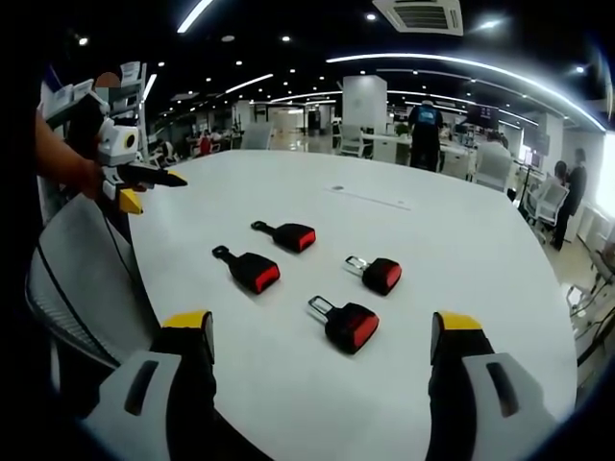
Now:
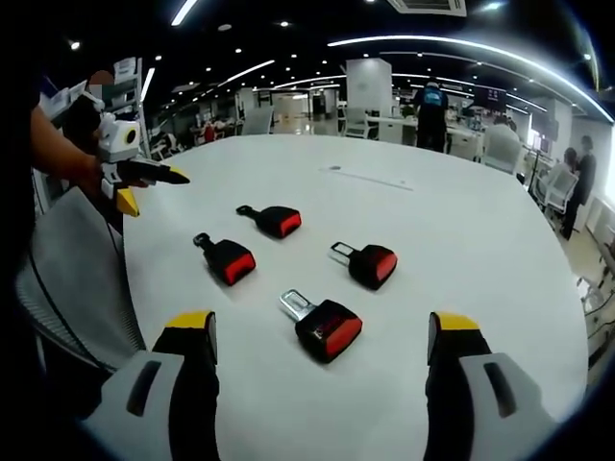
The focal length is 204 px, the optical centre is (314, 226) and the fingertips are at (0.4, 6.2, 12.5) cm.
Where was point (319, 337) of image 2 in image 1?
[347, 332]
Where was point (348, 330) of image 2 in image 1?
[369, 327]
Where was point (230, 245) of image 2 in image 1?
[255, 258]
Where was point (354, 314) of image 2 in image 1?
[373, 313]
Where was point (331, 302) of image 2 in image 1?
[353, 304]
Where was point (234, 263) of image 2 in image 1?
[263, 274]
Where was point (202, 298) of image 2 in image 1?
[228, 304]
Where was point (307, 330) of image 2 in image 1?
[335, 328]
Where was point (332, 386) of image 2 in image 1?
[358, 373]
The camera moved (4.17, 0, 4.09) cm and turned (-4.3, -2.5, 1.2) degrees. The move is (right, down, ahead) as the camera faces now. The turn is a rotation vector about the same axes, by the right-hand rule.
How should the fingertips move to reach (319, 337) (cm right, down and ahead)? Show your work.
Match in image 1: (347, 332)
Lens distortion: too large to triangulate
Estimated depth ≈ 15.5 cm
Right of the camera ≈ 0.5 cm
Down from the camera ≈ 9.4 cm
From the fingertips = (right, down, depth) - fingertips = (0.5, 9.4, 15.5) - (0.4, 6.2, 12.5) = (0.1, 3.2, 3.0) cm
Between the fingers? no
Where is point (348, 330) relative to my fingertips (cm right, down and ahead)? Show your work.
Match in image 1: (369, 327)
Lens distortion: too large to triangulate
Estimated depth ≈ 16.2 cm
Right of the camera ≈ 3.0 cm
Down from the camera ≈ 9.2 cm
From the fingertips = (right, down, depth) - fingertips = (3.0, 9.2, 16.2) - (0.4, 6.2, 12.5) = (2.6, 3.0, 3.7) cm
Between the fingers? no
